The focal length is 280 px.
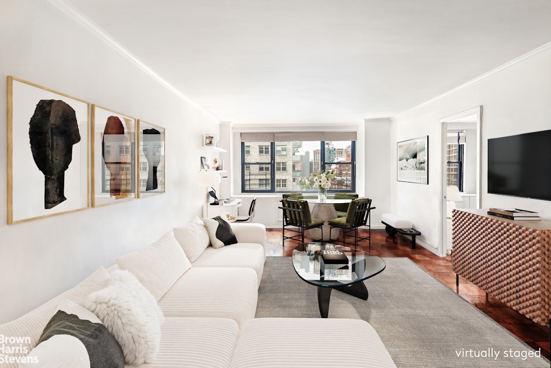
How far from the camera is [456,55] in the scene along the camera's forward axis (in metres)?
2.87

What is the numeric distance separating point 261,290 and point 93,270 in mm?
1841

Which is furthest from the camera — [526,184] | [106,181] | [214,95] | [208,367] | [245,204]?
[245,204]

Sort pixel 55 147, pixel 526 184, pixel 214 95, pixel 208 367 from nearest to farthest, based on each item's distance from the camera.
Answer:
pixel 208 367 → pixel 55 147 → pixel 526 184 → pixel 214 95

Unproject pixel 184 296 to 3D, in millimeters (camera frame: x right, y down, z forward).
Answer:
(-718, 885, 2240)

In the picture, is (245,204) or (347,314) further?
(245,204)

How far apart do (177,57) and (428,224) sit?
15.4 ft

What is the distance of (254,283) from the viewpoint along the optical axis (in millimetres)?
2621

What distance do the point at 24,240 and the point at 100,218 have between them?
0.71 metres

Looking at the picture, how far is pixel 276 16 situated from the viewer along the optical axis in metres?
2.10

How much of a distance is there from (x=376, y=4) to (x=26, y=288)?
2.84 meters

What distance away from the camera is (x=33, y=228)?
5.57ft

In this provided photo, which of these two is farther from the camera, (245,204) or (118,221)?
(245,204)

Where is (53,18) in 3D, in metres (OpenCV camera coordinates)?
(-1.45, -1.08, 1.85)

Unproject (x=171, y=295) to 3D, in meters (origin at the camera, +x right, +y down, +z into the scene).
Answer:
(-0.83, 0.89, 2.25)

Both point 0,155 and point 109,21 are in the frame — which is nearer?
point 0,155

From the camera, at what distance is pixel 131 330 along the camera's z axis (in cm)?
142

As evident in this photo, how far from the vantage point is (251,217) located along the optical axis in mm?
5965

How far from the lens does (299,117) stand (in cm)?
619

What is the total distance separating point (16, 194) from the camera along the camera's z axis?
1575 millimetres

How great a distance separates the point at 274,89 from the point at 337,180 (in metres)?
3.94

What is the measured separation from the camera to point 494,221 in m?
2.80

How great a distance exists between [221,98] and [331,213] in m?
3.03
